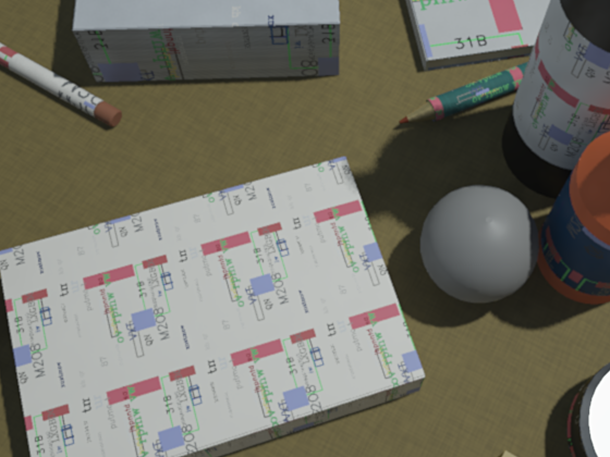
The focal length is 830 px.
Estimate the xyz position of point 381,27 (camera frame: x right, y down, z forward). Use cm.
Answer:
(5.3, -13.9, 56.8)

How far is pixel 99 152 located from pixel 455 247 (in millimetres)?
239

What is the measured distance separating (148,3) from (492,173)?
0.24 meters

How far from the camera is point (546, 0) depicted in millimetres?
557

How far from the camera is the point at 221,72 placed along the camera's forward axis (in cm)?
54.7

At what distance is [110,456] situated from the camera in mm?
425

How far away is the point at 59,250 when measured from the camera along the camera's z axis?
1.546ft

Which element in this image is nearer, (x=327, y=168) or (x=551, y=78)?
(x=551, y=78)

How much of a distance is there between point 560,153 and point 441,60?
0.12 meters

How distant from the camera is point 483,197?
44.4 centimetres

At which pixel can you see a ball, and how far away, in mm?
(479, 244), 432 mm

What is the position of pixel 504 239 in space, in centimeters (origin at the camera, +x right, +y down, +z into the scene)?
(10.6, 0.6, 43.3)

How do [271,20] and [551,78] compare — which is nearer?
[551,78]

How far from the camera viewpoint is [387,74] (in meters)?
0.55

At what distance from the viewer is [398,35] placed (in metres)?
0.56

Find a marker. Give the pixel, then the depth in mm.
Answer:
[39, 75], 546 mm

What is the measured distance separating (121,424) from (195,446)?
40 millimetres

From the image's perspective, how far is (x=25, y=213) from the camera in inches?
20.46
